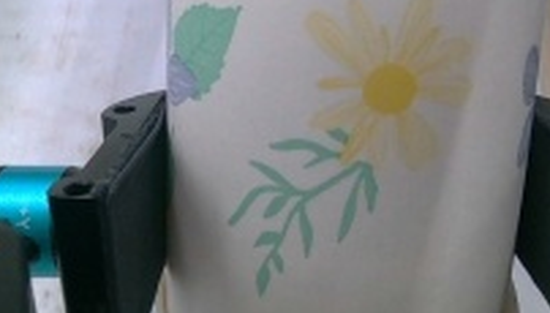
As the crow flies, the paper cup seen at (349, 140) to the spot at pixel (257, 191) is 14 millimetres.
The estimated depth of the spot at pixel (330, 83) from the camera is 71 millimetres.
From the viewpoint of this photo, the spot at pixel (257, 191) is 77 millimetres away.
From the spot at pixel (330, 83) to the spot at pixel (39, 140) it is 151 millimetres.
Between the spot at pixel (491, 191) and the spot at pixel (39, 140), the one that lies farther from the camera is the spot at pixel (39, 140).
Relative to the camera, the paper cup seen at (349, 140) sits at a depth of 73 millimetres.
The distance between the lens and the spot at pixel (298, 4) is 68 millimetres.
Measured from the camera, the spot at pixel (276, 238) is 78 millimetres away.
